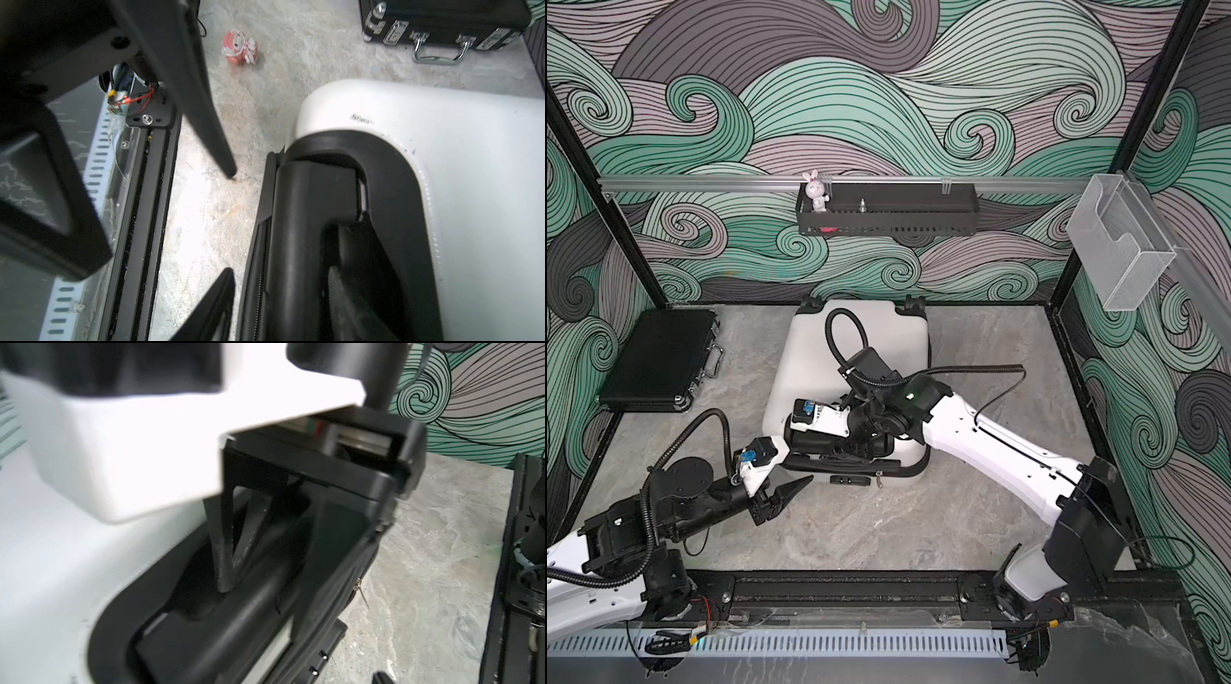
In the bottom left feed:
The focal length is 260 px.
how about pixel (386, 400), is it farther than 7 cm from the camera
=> yes
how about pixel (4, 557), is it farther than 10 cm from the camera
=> yes
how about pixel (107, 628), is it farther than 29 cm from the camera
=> no
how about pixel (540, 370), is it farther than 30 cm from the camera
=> yes
